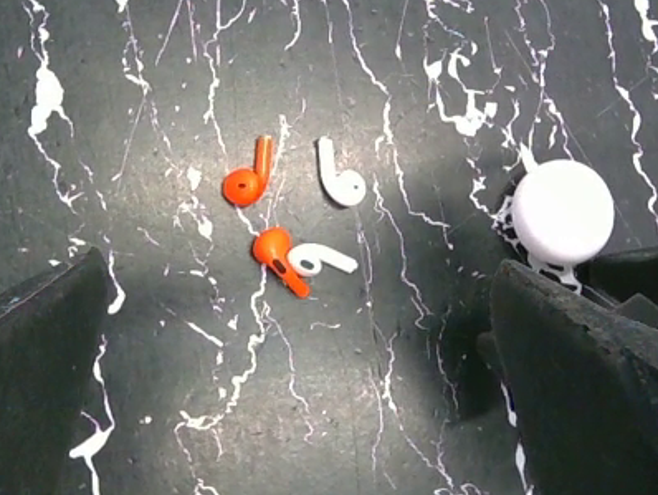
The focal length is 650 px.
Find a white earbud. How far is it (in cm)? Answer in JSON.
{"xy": [346, 187], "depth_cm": 28.9}
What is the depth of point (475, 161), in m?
0.309
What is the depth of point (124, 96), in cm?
27.5
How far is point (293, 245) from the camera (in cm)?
28.5
